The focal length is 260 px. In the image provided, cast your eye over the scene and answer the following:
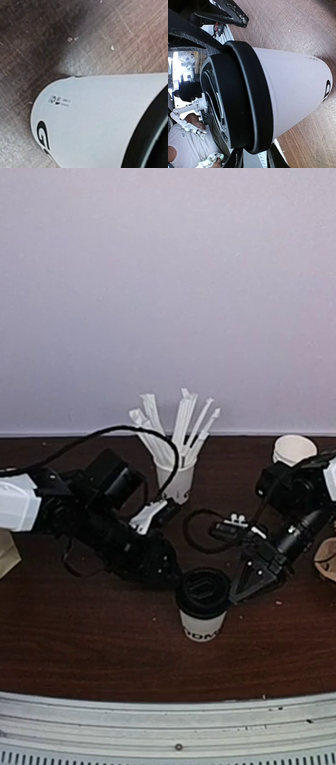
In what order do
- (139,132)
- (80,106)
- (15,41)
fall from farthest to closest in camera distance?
(15,41) → (80,106) → (139,132)

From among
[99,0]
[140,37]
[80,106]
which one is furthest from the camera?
[140,37]

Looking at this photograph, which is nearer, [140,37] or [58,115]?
[58,115]

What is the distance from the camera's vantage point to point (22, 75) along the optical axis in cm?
17.8

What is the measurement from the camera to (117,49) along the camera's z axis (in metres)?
0.23

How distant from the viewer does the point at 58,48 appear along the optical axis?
19.3 centimetres

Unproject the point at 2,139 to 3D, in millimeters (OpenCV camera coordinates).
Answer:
(-57, 39, 174)

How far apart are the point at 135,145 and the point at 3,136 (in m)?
0.11

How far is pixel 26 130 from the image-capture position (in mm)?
185

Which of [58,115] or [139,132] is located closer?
[139,132]

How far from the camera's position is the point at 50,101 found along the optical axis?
0.17m

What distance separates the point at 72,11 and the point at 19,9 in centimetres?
4.4

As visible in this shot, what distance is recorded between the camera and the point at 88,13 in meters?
0.20

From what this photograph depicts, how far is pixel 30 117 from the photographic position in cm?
18.5

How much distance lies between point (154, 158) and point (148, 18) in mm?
185

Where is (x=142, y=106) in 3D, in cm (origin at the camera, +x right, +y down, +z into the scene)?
(2.3, 0.9, 10.2)

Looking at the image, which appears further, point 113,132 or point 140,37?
point 140,37

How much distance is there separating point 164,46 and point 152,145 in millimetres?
198

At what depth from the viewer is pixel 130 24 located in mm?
234

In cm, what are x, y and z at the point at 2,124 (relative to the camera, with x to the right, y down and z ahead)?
(-5.6, 2.8, 17.3)

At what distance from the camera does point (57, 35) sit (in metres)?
0.19

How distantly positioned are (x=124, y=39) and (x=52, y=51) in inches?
2.91
